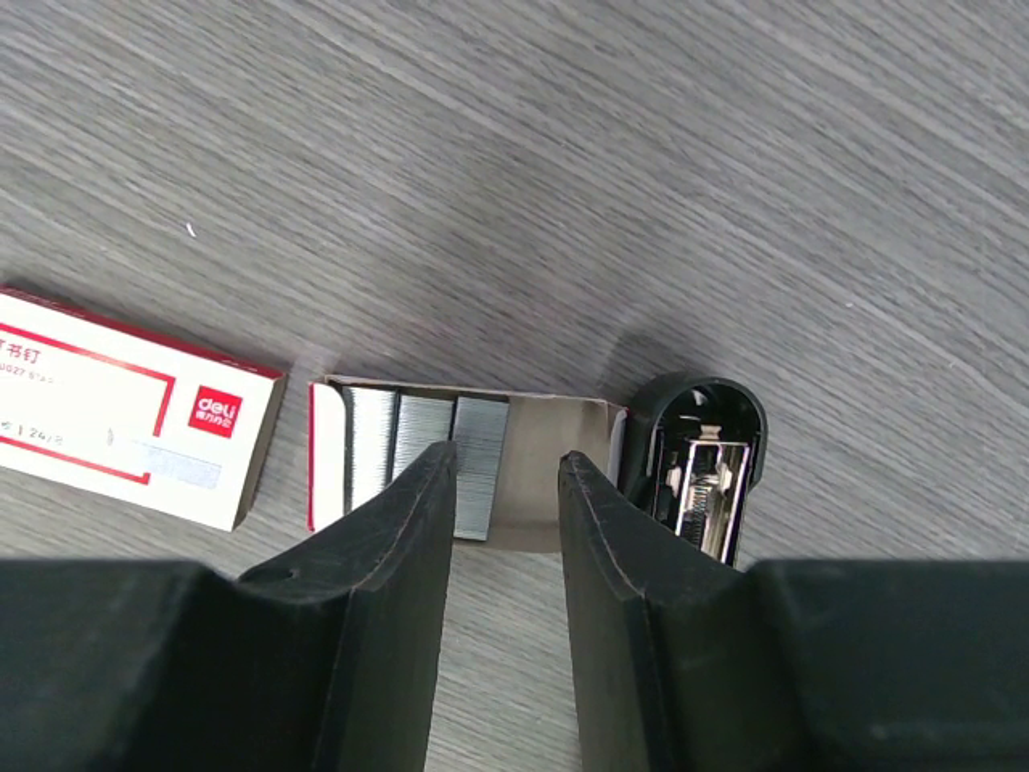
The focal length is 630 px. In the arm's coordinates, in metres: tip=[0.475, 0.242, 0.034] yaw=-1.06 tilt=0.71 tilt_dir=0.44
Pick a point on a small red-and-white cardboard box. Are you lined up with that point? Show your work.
Small red-and-white cardboard box: at (119, 410)
Going straight down, the gripper lands at: (504, 458)
Error right in the picture ≈ -0.087 m
Error up in the picture ≈ 0.013 m
Picture right, in the arm's axes = (cos(yaw), sin(yaw)) = (cos(-1.06), sin(-1.06)) = (0.489, -0.872)
Picture up, in the arm's axes = (-sin(yaw), cos(yaw)) = (0.872, 0.489)
Move = error right · picture right + error up · picture up = -0.087 · (0.489, -0.872) + 0.013 · (0.872, 0.489) = (-0.031, 0.082) m
Target = tip + move = (0.475, 0.242) + (-0.031, 0.082) = (0.444, 0.324) m
Distance to move = √((-0.031)² + 0.082²) = 0.088 m
Lined up (within 0.02 m)? 0.088 ≥ 0.02, so no
